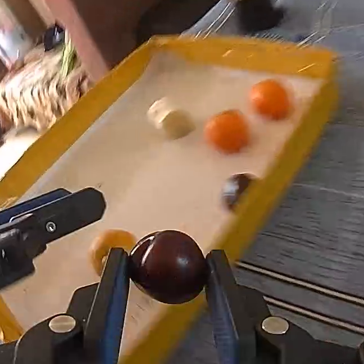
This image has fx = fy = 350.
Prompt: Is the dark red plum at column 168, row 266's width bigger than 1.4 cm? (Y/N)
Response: Y.

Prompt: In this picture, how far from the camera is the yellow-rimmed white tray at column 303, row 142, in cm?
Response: 22.4 cm from the camera.

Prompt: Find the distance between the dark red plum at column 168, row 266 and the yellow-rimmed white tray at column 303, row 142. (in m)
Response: Estimated: 0.158 m.

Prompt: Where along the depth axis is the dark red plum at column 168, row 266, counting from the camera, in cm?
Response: 10.9 cm from the camera.

